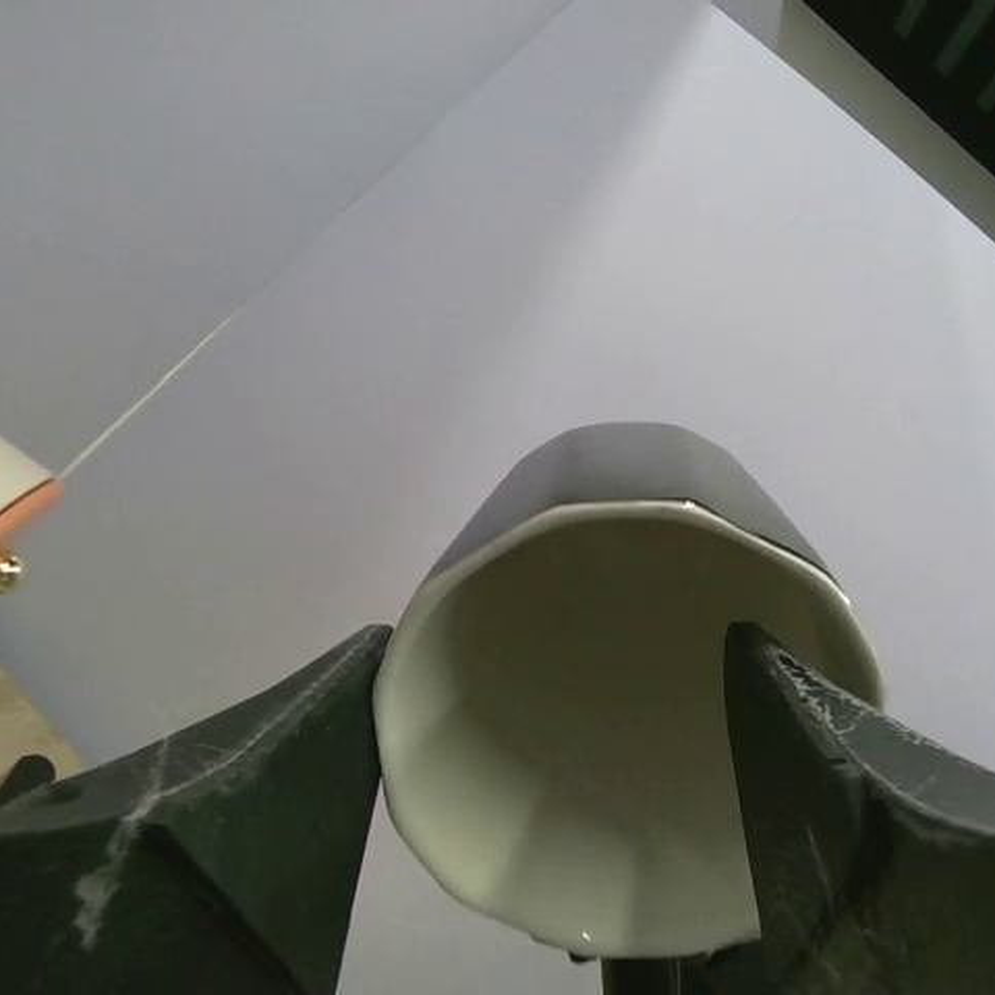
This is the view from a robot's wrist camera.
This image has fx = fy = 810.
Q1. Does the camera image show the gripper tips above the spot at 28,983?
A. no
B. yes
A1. B.

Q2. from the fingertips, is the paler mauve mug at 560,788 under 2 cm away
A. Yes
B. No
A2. B.

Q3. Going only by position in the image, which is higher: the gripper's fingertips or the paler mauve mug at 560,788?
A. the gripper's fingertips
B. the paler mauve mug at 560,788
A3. A.

